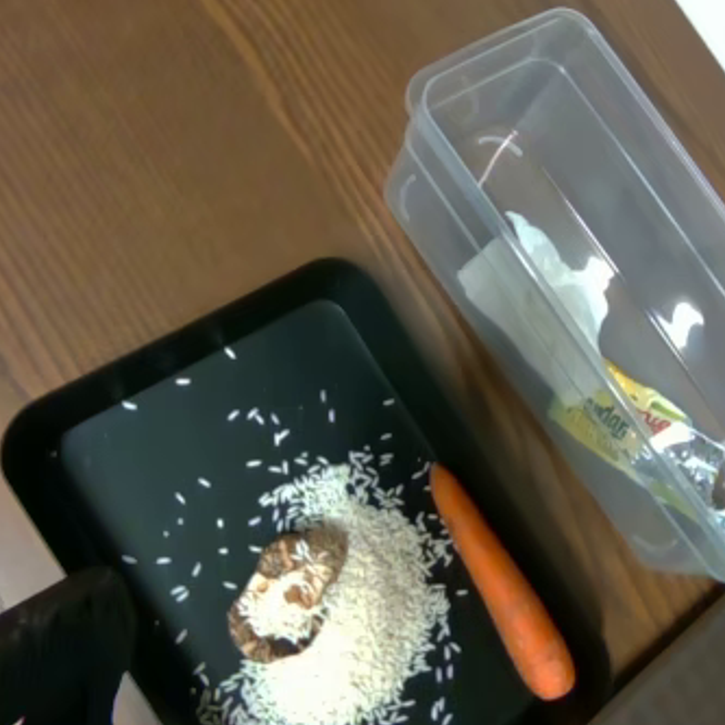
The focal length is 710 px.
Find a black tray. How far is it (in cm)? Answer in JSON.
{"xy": [101, 458], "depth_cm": 34.0}
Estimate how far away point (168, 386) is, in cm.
35.9
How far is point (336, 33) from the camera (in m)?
0.451
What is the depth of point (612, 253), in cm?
47.5
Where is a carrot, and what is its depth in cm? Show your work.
Pixel: (532, 639)
Edges: (445, 468), (561, 695)
Size in the image = √((561 − 445)² + (695 − 468)²) = 255 px
Physical size ≈ 13.2 cm
Depth = focal length × physical size / size in the image = 710 × 13.2 / 255 = 36.8 cm
